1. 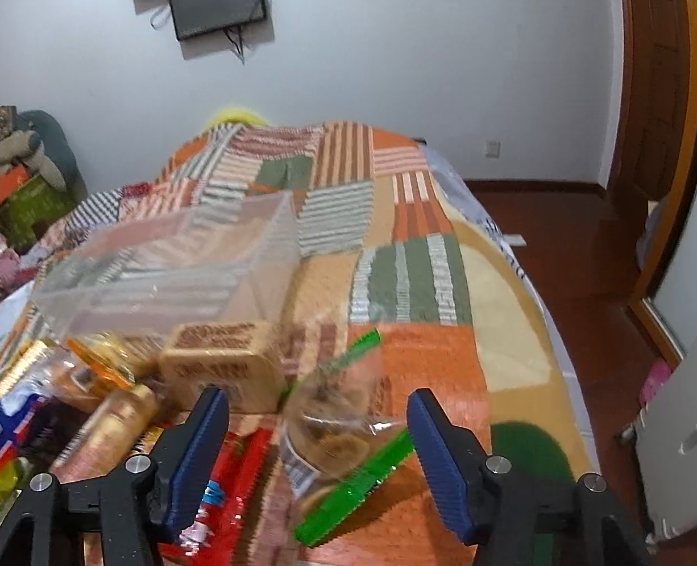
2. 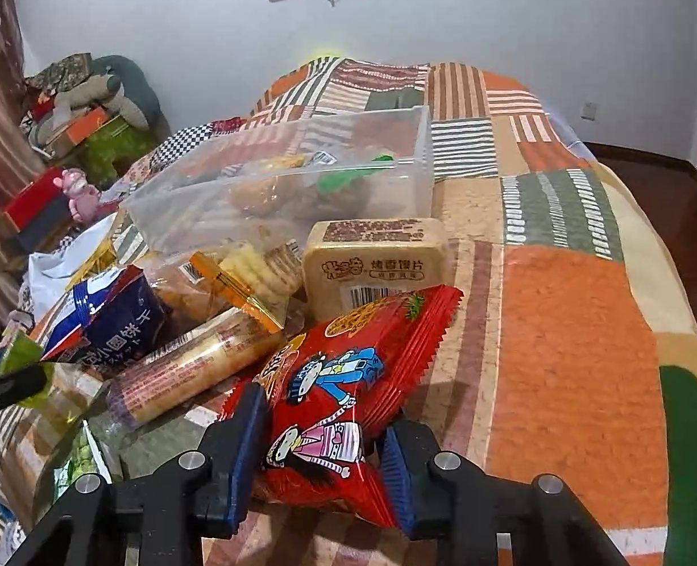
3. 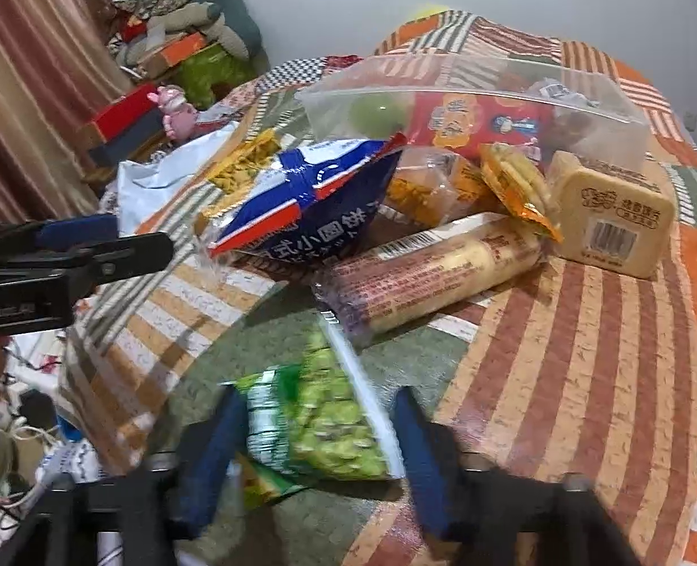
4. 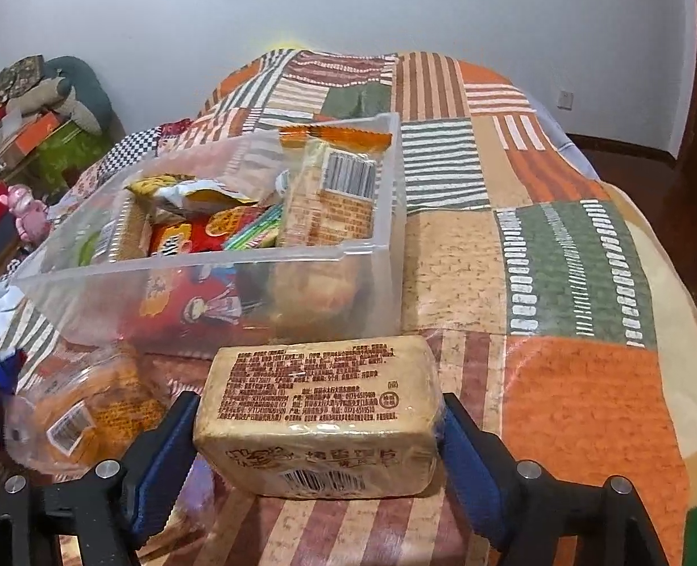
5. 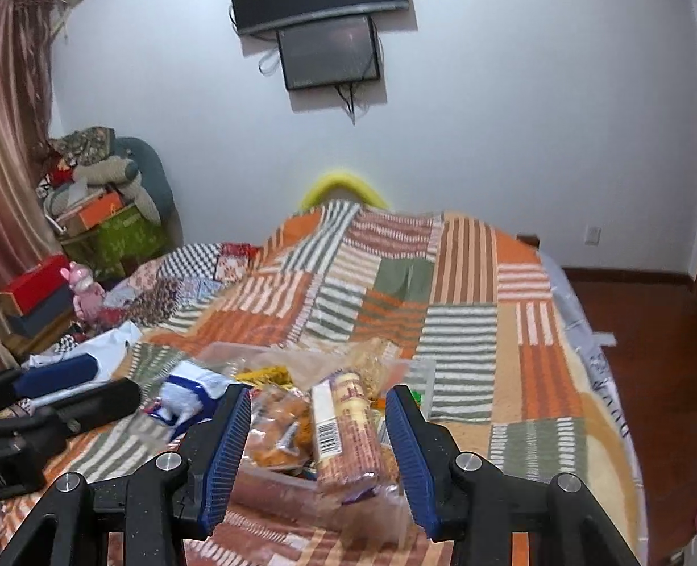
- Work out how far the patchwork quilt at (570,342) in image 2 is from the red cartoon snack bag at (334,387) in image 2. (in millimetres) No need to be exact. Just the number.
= 143
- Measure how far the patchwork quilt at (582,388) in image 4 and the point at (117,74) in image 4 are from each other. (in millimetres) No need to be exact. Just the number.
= 1887
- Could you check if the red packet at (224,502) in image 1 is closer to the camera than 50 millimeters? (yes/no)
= no
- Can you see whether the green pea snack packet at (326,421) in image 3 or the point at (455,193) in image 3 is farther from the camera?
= point at (455,193) in image 3
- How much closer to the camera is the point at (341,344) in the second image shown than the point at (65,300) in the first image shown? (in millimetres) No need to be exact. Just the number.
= 122
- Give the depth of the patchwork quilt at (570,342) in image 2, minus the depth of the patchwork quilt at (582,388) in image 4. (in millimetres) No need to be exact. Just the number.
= 30
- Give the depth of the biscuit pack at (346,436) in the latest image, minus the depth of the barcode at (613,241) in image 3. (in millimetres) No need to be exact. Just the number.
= 64
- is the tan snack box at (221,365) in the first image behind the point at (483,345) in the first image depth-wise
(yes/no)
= no
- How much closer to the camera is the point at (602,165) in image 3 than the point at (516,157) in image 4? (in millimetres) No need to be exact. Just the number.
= 202
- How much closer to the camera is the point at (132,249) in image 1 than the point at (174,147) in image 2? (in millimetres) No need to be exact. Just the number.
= 606
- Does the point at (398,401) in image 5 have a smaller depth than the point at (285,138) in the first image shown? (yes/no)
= yes
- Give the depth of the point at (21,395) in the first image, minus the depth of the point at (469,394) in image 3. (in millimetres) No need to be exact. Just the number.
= 24
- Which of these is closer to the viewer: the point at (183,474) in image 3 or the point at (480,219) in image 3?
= point at (183,474) in image 3
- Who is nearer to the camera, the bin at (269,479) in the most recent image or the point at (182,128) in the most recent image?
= bin at (269,479) in the most recent image
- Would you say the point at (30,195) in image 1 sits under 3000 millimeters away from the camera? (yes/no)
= yes
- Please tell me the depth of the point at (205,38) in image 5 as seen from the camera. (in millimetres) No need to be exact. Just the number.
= 1249
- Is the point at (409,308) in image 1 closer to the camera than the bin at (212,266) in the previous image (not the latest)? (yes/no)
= no
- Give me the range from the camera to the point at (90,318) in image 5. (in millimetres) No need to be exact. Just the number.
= 919
